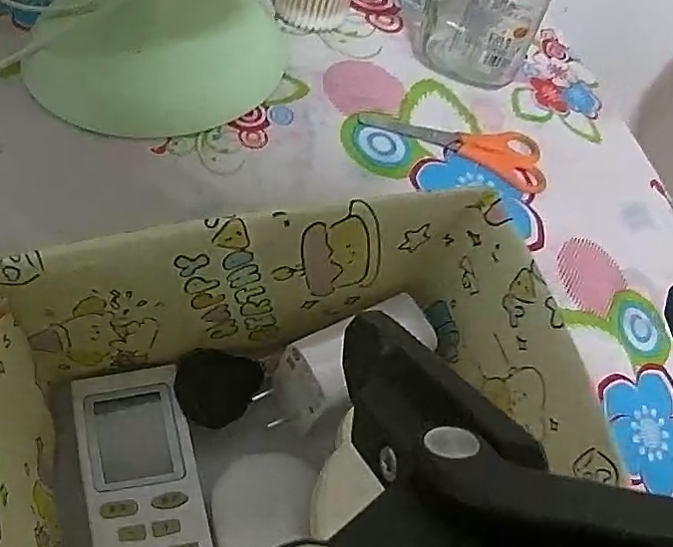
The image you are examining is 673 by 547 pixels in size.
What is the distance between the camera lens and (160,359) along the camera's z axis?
0.237 meters

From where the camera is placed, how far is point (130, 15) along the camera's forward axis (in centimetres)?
33.3

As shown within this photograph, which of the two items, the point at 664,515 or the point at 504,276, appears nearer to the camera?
the point at 664,515

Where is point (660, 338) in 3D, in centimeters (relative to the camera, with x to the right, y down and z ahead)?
(20.4, 3.9, 34.3)

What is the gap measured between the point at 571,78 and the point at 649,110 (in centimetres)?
39.7

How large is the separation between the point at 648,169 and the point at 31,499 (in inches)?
17.89

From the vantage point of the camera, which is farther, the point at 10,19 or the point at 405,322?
the point at 10,19

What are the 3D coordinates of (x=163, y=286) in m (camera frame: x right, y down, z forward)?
(-0.058, 0.004, 0.199)

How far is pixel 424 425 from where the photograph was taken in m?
0.086

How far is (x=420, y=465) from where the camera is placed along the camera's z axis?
7.1cm

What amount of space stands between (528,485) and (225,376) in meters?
0.184

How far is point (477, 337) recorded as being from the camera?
0.240 m

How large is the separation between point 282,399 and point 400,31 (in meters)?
0.317

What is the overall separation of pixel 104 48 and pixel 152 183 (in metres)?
0.101

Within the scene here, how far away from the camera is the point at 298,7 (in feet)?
1.348

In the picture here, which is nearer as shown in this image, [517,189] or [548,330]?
[548,330]

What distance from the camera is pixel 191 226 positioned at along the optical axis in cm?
19.0

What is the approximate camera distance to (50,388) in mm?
228

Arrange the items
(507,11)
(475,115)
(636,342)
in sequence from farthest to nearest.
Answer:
(475,115)
(507,11)
(636,342)

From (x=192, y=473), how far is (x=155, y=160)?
18.3 cm

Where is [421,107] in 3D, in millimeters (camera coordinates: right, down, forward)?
(59, -110, 398)

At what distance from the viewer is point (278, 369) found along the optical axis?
242mm

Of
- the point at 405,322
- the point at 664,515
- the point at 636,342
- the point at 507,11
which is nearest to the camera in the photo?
the point at 664,515
